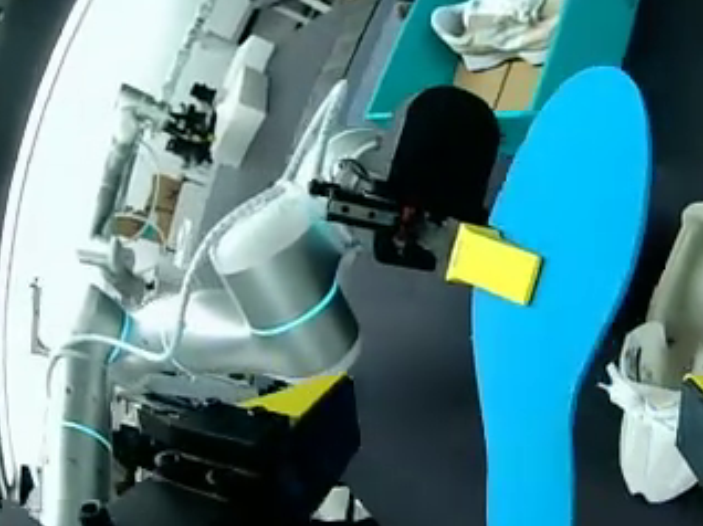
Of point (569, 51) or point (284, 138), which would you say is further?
point (284, 138)

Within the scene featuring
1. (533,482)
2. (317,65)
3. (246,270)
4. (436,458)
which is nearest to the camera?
(533,482)

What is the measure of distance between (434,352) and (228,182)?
1737 mm

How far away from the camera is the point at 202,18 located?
11.529ft

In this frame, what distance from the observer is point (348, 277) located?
0.958 meters

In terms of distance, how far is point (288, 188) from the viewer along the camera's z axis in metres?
0.432

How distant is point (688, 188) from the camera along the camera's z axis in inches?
15.17

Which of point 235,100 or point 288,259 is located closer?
point 288,259

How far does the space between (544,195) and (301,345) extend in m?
0.301

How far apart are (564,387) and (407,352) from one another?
0.592m

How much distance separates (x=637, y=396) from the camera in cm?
33.9

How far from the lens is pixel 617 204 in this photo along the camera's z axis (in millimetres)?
144

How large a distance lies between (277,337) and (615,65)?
0.508m

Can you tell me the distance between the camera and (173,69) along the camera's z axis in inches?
137.57

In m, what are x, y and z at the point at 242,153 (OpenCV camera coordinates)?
(-0.518, -0.468, 2.043)

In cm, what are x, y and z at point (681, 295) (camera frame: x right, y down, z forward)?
(29.6, 3.7, 34.5)

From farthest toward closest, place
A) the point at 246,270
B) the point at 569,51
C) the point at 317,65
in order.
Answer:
the point at 317,65, the point at 569,51, the point at 246,270

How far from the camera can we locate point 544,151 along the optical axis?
0.187 m

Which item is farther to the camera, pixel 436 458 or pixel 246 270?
pixel 436 458

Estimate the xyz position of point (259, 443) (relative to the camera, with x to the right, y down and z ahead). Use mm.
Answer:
(-19, 32, 81)

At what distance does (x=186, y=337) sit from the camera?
482mm

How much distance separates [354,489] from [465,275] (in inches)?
29.51

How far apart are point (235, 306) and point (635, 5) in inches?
24.45
